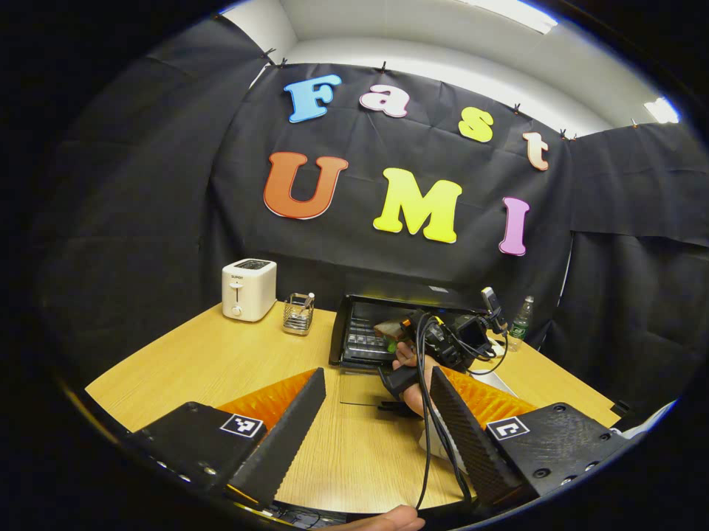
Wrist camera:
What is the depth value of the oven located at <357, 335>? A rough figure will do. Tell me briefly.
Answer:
It's roughly 53 cm from the lens.
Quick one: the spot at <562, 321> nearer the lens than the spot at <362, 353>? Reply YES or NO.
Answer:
NO
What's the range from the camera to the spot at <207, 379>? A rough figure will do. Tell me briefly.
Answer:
Roughly 30 cm from the viewpoint.
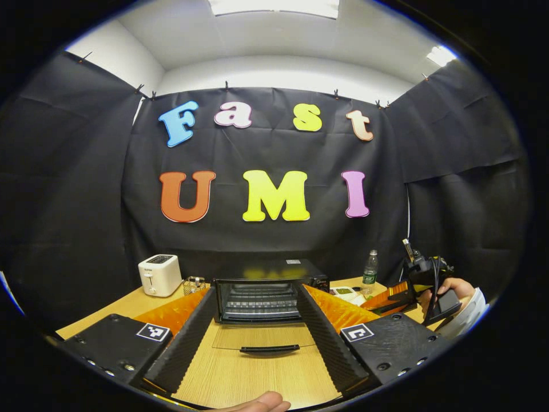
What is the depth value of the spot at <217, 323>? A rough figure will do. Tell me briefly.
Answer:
It's roughly 40 cm from the lens.
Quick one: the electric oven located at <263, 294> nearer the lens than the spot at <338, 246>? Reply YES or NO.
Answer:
YES
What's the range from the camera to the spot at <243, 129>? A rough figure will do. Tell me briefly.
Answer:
Roughly 89 cm from the viewpoint.
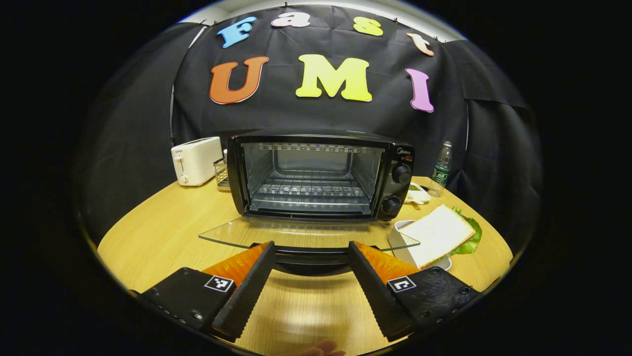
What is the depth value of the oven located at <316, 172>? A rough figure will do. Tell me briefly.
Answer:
It's roughly 45 cm from the lens.
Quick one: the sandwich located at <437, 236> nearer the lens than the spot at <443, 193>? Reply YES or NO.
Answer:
YES
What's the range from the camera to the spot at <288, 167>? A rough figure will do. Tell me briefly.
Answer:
Roughly 45 cm from the viewpoint.
